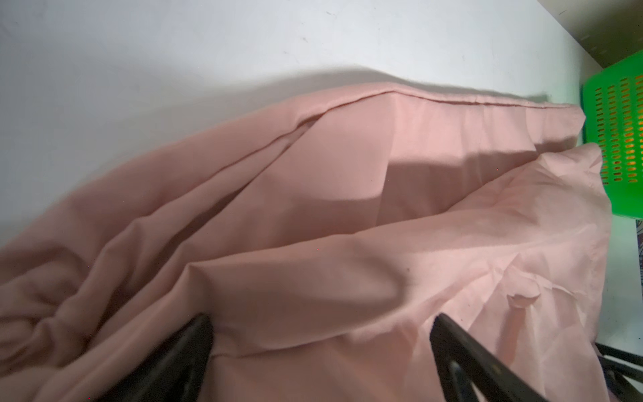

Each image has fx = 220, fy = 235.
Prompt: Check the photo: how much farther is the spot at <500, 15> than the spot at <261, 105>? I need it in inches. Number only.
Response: 5.2

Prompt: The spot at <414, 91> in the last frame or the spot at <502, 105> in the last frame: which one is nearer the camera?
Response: spot at <414, 91> in the last frame

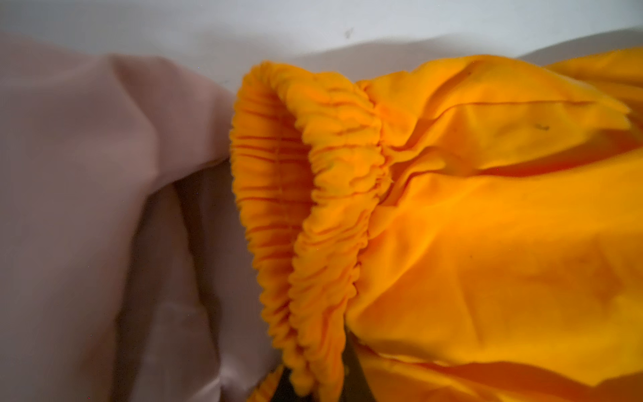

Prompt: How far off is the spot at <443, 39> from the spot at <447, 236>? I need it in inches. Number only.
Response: 3.3

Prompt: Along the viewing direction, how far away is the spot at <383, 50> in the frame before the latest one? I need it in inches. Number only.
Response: 6.0

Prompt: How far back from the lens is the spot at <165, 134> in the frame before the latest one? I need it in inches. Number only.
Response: 3.7

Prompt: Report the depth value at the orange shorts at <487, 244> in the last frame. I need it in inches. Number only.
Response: 3.4

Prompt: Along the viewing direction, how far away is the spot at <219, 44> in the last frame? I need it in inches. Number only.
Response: 4.2

